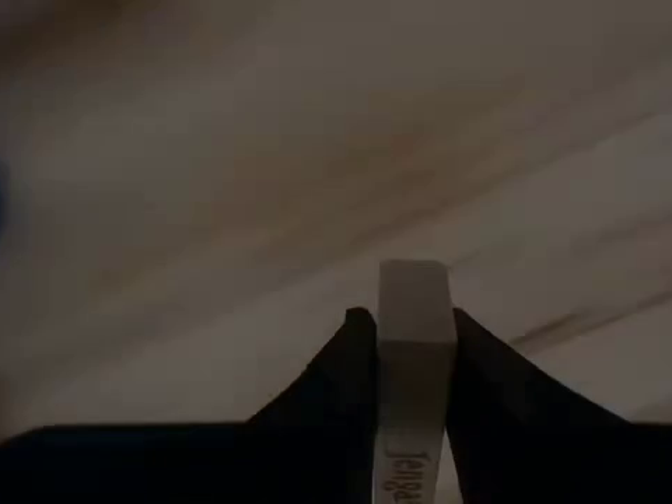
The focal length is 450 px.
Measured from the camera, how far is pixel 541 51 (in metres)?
0.151

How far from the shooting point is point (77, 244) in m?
0.182

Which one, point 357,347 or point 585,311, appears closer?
point 357,347

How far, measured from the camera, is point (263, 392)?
7.46 inches

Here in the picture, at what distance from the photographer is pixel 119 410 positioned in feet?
0.647

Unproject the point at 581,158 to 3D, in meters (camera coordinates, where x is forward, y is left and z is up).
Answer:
(0.158, -0.089, 0.034)

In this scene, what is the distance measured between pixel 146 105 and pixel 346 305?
0.339 ft

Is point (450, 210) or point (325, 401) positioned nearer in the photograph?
point (325, 401)

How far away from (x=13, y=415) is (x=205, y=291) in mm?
104

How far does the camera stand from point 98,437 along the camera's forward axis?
0.118 feet

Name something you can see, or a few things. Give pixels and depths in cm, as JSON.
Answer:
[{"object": "narrow wooden block", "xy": [413, 356], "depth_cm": 8.2}]

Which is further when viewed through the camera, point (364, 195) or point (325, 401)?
point (364, 195)

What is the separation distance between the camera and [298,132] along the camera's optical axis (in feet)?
0.540

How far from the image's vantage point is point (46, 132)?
0.173 m

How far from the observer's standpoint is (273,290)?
17.9 cm

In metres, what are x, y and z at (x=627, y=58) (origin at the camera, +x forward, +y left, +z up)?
(0.149, -0.101, 0.067)

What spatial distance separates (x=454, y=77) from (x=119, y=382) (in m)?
0.179

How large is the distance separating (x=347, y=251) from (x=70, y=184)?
107mm
